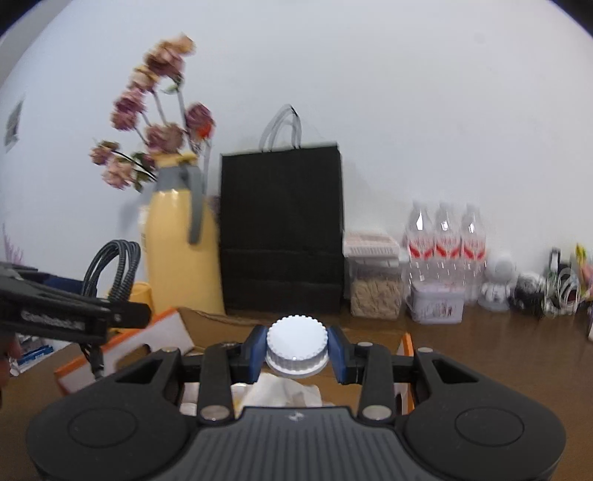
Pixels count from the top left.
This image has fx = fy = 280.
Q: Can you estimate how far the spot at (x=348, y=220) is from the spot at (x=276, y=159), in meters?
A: 0.213 metres.
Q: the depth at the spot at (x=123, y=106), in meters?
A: 0.388 metres.
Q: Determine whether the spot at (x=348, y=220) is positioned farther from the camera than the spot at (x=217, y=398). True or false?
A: True.
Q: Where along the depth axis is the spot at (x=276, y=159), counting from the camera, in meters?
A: 0.507 metres.
